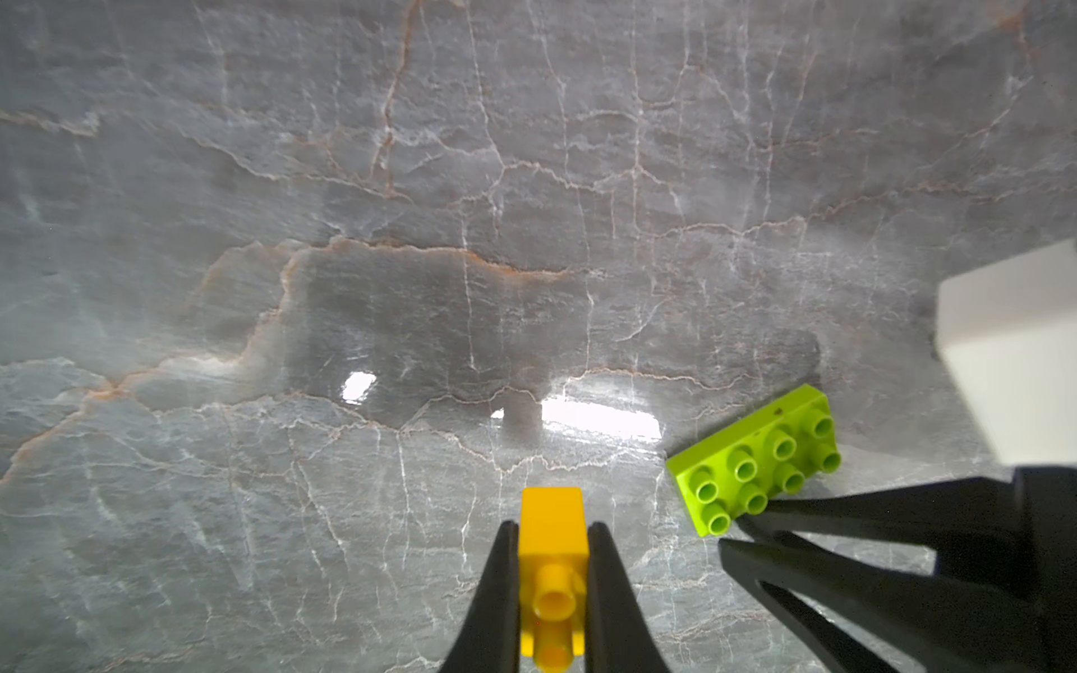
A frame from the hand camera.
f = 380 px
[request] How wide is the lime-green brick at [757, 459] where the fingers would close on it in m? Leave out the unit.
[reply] 0.032
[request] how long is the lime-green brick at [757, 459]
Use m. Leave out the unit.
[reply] 0.064
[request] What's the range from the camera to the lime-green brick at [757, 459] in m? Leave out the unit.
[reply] 0.142
